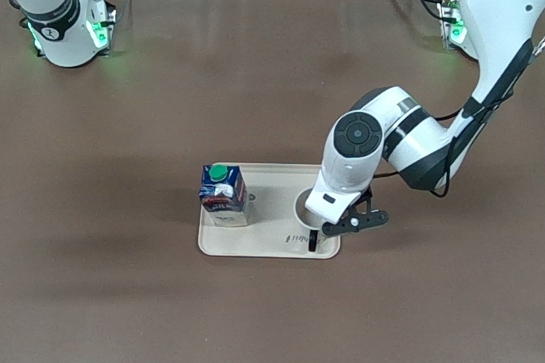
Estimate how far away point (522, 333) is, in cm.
103.4
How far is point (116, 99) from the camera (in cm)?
124.7
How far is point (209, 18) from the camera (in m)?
1.320
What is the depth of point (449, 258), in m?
1.090
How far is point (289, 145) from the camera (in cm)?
119.7
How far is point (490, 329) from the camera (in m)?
1.038
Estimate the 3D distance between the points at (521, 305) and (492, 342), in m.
0.102
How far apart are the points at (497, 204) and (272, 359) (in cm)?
59.8
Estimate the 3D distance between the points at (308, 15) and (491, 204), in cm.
65.4
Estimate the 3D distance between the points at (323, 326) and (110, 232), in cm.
50.8
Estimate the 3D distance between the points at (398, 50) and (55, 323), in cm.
102.3
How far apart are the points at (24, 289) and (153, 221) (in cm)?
30.4
